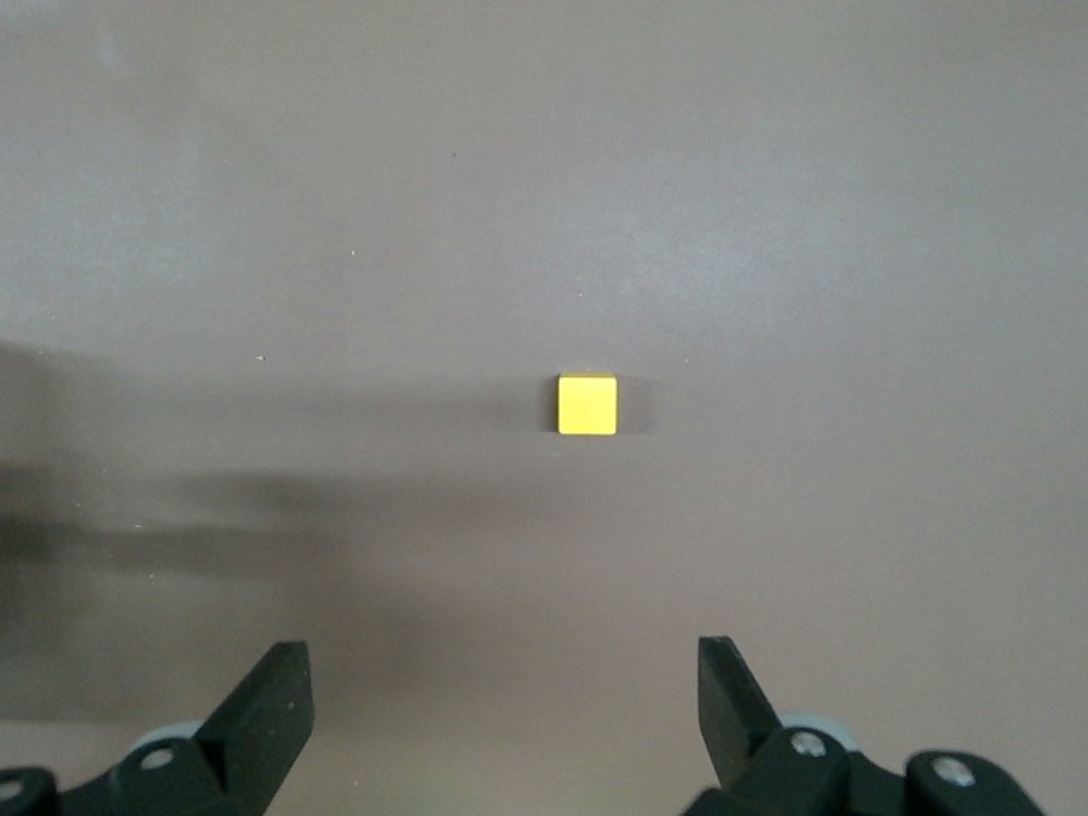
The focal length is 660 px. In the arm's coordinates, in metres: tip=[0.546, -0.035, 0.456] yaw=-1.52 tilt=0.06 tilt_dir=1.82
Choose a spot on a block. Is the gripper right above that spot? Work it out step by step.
Block: at (590, 407)
Where the gripper would land: (560, 417)
Gap right in the picture ~ 0.025 m
Gap up in the picture ~ 0.009 m
Picture right, in the arm's axes = (cos(yaw), sin(yaw)) = (cos(-1.52), sin(-1.52)) = (0.051, -0.999)
Picture up, in the arm's axes = (-sin(yaw), cos(yaw)) = (0.999, 0.051)
Move = gap right * picture right + gap up * picture up = 0.025 * (0.051, -0.999) + 0.009 * (0.999, 0.051) = (0.010, -0.025) m
Goal = tip + move = (0.546, -0.035) + (0.010, -0.025) = (0.556, -0.060) m
Length of the move = sqrt(0.010**2 + (-0.025)**2) = 0.027 m
Lined up (within 0.02 m)? 0.027 >= 0.02, so no
